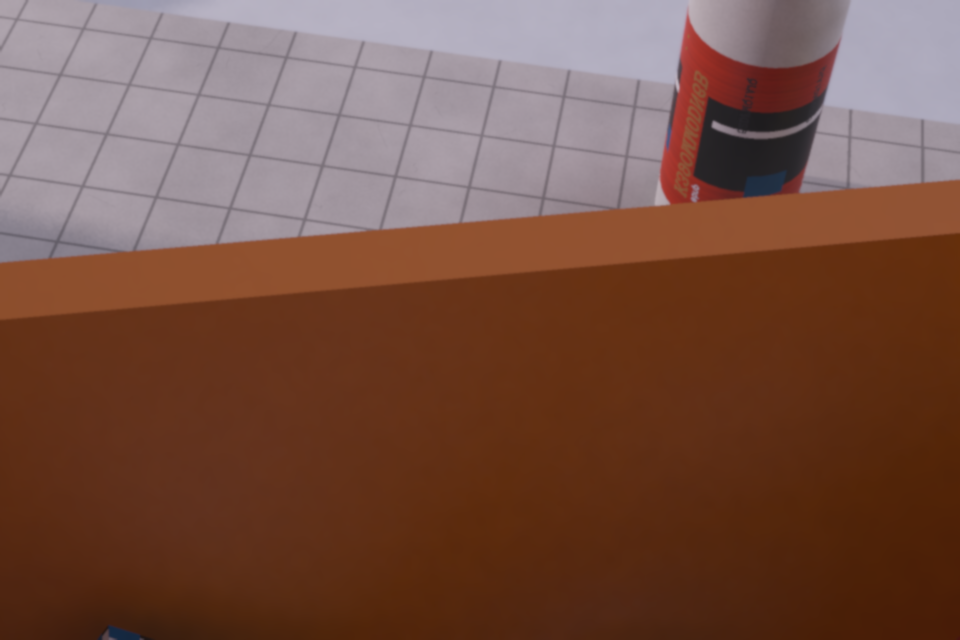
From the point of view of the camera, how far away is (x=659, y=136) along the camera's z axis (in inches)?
24.09

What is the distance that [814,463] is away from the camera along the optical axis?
0.34 metres

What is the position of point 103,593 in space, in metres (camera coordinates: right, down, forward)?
(-0.079, 0.058, 0.336)

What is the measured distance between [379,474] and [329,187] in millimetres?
286

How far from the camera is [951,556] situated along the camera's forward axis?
379mm

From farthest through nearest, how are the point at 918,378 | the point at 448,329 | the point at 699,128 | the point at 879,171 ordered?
1. the point at 879,171
2. the point at 699,128
3. the point at 918,378
4. the point at 448,329

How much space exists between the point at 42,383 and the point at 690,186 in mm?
317

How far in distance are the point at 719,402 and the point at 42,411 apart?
0.13m

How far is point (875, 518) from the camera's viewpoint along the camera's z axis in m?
0.36

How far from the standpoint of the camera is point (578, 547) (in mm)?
350

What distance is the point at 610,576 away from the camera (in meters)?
0.36

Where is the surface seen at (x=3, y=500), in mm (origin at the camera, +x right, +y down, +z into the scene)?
(-91, 35, 305)

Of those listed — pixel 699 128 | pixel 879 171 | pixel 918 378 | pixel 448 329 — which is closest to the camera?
pixel 448 329

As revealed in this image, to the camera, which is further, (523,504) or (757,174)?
(757,174)

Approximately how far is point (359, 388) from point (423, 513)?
4.7 centimetres

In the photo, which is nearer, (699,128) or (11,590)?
(11,590)

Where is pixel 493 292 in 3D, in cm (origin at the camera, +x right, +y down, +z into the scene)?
(0.2, -0.5, 27.8)

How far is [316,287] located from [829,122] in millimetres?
392

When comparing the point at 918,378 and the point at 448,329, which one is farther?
the point at 918,378

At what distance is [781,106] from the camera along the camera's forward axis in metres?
0.51

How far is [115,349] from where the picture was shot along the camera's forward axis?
0.902 feet

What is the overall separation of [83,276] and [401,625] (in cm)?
13.2

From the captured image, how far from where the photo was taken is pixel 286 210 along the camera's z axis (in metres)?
0.58
